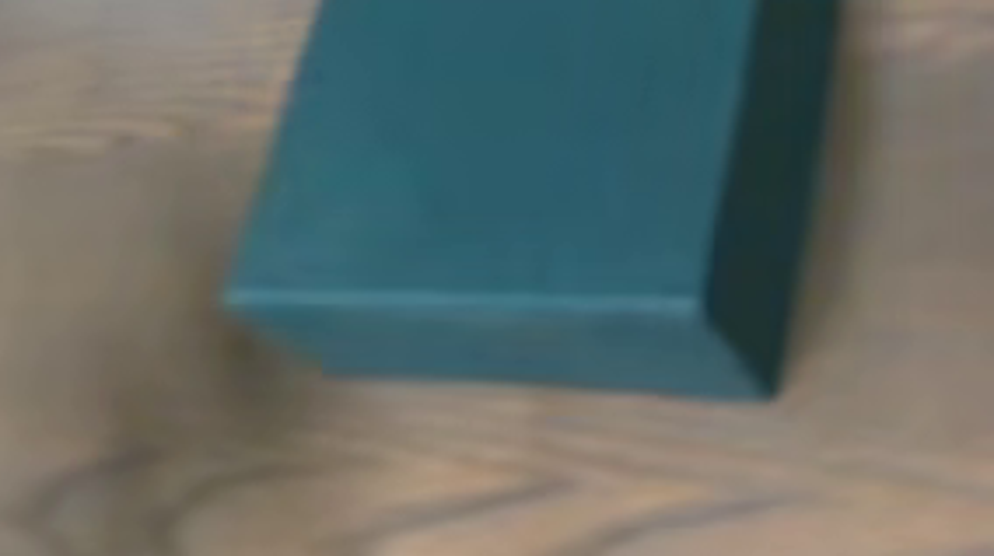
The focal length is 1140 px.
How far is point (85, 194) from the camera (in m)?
0.656
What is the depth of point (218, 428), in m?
0.535
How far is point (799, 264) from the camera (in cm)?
42.1
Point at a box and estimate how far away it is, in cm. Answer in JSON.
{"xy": [533, 201], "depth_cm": 38.7}
